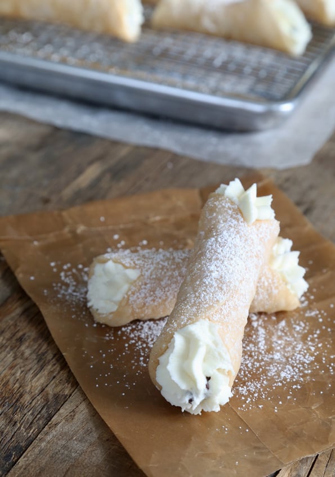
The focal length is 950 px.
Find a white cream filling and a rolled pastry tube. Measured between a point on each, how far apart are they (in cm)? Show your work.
White cream filling: pixel (195, 369), depth ~ 40.2 cm
Rolled pastry tube: pixel (214, 301), depth ~ 41.6 cm
Offset across the image ~ 2.9 cm
Depth offset = 41.6 - 40.2 = 1.4 cm
Distance = sqrt(offset across the image**2 + depth offset**2) = sqrt(2.9**2 + 1.4**2) = 3.2 cm
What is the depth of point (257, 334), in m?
0.470
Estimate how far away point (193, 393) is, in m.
0.408
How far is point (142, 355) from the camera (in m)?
0.453
